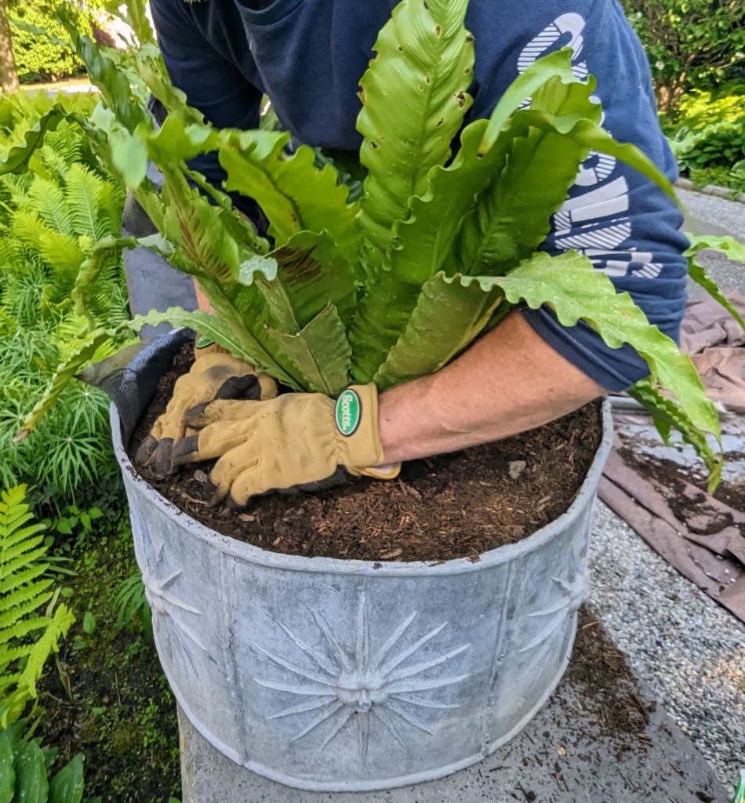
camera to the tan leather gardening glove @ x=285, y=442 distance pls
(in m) 0.874
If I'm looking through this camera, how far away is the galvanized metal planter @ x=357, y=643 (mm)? 846
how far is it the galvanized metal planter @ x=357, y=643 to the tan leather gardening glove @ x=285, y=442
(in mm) 204
